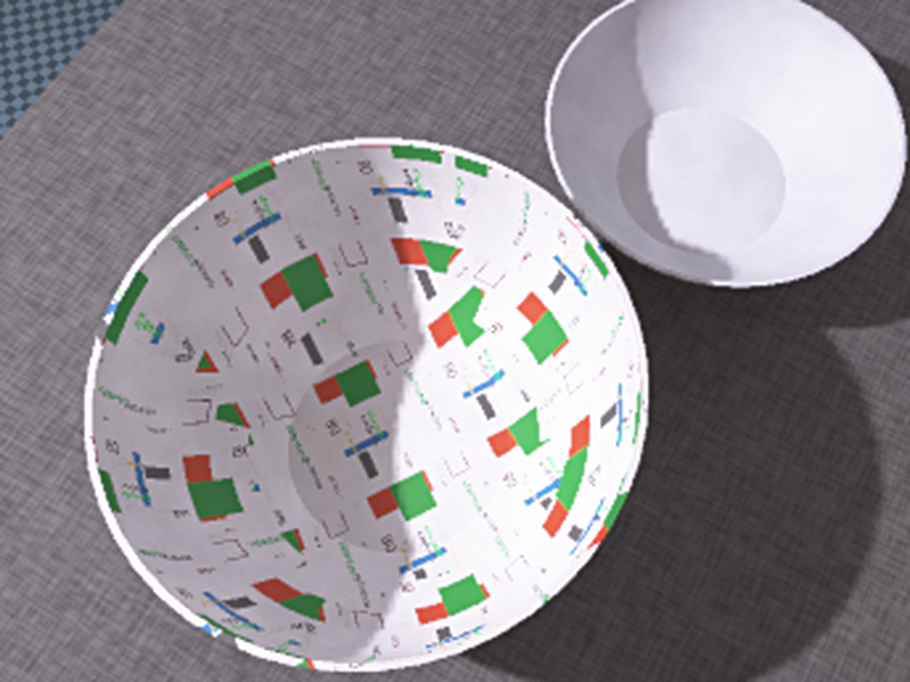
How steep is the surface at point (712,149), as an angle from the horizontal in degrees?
~0°.
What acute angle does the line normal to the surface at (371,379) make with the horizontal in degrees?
~90°.
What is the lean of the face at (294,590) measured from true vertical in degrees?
~36°.
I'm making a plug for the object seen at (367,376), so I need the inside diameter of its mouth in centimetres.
~20.5 centimeters.
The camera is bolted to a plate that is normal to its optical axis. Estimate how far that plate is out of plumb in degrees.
~67°.
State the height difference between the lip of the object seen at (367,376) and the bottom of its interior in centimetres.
~9.4 centimeters.
